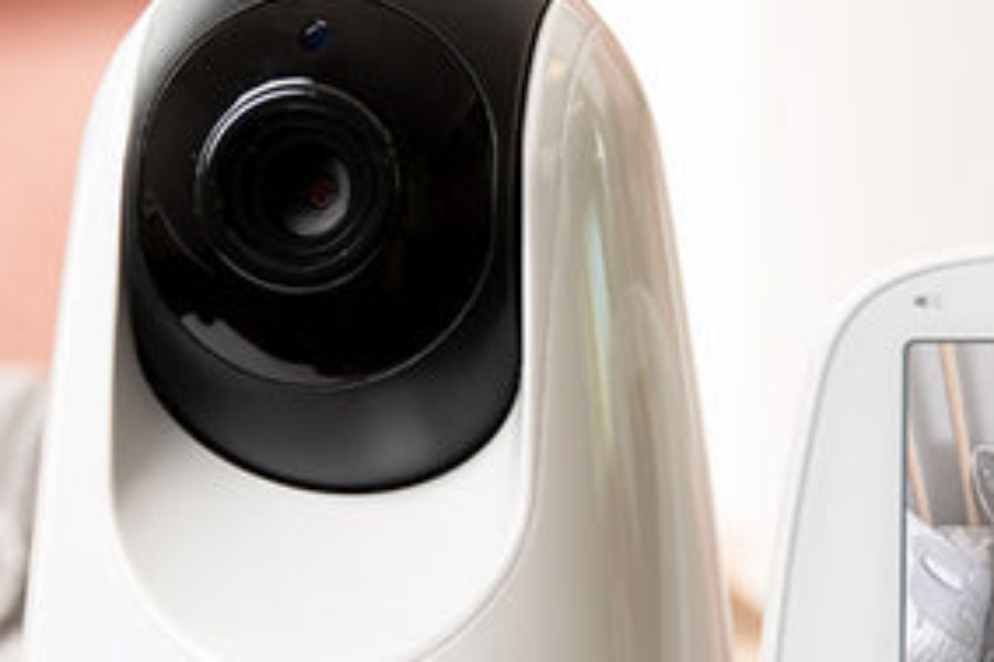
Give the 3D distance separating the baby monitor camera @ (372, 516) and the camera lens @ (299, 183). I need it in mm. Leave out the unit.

36

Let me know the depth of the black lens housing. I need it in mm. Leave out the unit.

449

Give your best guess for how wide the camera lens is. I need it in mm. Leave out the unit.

22

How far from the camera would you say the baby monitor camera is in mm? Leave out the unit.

449

